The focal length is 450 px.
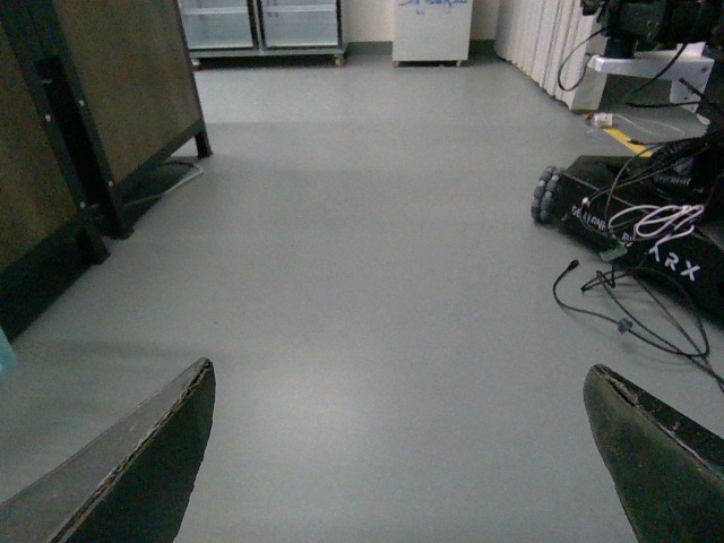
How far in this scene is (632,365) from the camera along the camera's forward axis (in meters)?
0.794

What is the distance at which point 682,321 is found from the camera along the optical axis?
2.858 ft

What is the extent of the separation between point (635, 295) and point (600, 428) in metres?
1.017

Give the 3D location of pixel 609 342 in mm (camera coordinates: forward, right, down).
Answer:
(857, 473, 125)

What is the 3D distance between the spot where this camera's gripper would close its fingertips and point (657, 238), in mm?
1016

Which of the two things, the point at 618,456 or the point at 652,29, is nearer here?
the point at 618,456

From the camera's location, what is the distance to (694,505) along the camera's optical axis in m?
0.071

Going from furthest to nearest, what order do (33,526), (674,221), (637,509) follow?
(674,221), (637,509), (33,526)

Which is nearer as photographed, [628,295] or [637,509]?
[637,509]

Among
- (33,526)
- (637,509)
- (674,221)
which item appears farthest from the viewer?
(674,221)

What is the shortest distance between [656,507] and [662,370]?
0.869 metres

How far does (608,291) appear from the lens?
97.7 centimetres

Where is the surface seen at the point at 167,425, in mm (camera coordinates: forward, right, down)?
(78, -34, 26)

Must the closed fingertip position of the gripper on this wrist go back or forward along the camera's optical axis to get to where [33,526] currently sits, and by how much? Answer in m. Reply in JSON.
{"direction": "back", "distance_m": 0.043}

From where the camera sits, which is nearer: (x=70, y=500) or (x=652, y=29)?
(x=70, y=500)

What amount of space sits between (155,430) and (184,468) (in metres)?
0.015

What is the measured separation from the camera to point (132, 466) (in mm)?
69

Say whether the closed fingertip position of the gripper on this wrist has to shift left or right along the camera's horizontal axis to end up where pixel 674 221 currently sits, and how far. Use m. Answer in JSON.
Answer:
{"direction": "right", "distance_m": 0.624}

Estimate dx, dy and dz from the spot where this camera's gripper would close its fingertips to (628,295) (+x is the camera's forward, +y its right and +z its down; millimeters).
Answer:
(859, 563, 18)

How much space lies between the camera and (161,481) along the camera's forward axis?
7.7 centimetres

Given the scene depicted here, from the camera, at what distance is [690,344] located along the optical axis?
32.27 inches

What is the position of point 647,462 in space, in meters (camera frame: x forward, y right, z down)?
(0.080, 0.051, 0.033)

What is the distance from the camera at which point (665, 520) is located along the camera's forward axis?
0.077 metres

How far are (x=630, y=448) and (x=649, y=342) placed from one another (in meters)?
0.907

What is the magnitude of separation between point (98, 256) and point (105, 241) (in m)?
0.085

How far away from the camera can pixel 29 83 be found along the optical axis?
3.074ft

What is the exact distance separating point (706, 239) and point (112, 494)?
3.385ft
